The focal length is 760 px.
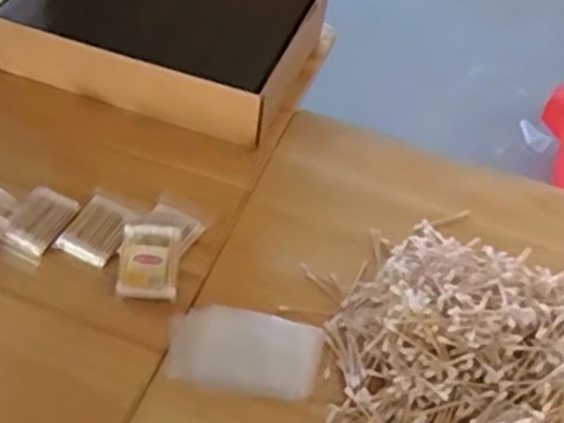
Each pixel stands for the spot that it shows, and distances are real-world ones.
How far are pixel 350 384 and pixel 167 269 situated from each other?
200 mm

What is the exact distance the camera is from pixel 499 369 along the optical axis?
673mm

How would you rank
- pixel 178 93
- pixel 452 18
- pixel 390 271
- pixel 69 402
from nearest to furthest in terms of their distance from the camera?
pixel 69 402 < pixel 390 271 < pixel 178 93 < pixel 452 18

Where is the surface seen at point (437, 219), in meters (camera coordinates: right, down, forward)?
(0.166, 0.009, 0.843)

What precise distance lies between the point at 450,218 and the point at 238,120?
0.26 m

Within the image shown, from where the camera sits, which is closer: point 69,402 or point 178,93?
point 69,402

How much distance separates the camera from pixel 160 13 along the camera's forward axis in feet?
3.28

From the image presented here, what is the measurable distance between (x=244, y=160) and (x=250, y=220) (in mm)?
106

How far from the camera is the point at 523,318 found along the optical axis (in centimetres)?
68.2

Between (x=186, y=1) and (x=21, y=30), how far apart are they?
0.23 metres

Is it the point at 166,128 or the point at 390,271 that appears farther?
the point at 166,128

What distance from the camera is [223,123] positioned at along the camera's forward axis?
85.5cm

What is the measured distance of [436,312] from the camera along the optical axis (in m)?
0.69

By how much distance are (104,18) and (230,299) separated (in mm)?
435

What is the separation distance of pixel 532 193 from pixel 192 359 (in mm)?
443

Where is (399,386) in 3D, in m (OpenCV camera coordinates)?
(0.100, 0.152, 0.673)

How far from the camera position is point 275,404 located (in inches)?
26.77

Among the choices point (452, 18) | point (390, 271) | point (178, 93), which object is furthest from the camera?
point (452, 18)

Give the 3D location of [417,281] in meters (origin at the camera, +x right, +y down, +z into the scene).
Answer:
(0.124, 0.065, 0.722)

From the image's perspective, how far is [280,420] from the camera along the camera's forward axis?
0.67 meters

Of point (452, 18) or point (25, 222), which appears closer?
point (25, 222)

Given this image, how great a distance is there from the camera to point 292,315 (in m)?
0.76

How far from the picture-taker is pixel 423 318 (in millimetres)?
680
